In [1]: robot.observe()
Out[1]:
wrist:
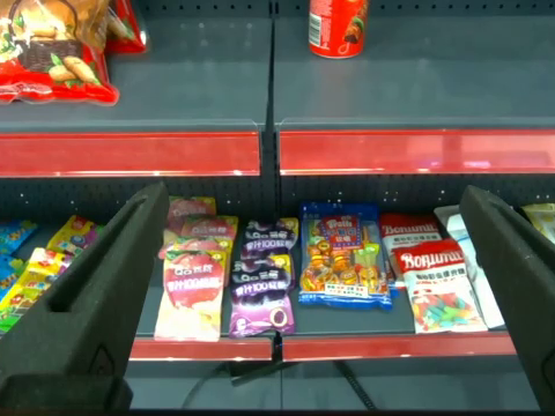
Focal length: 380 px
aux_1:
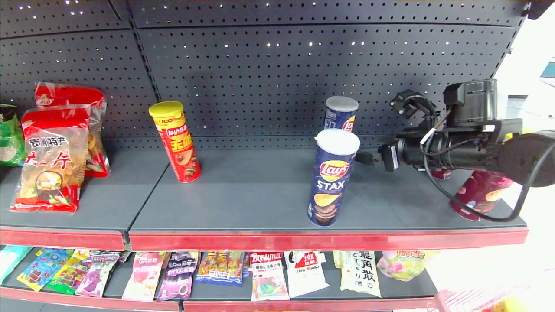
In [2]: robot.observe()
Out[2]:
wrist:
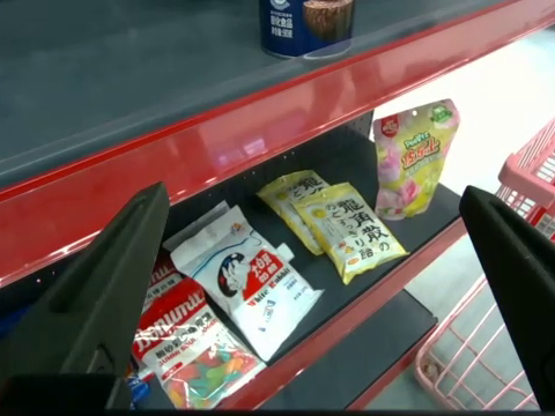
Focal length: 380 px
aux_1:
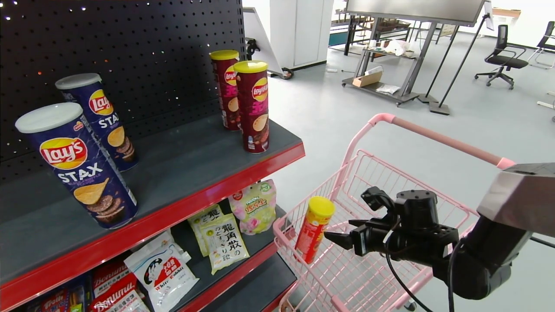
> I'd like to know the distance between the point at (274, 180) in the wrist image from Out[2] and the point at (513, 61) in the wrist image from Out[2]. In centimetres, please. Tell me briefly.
Close to 259.6 cm.
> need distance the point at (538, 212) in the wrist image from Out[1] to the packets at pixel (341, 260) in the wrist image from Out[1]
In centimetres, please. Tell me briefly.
Somewhere around 45.4 cm.
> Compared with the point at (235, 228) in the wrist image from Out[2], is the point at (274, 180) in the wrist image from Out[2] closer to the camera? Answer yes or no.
No
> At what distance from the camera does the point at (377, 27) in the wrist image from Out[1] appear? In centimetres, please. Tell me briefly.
51.4 cm.
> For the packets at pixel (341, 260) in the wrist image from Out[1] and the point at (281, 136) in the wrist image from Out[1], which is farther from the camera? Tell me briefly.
The packets at pixel (341, 260) in the wrist image from Out[1], by depth.
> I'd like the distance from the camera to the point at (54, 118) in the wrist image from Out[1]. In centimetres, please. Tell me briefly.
Close to 35.5 cm.
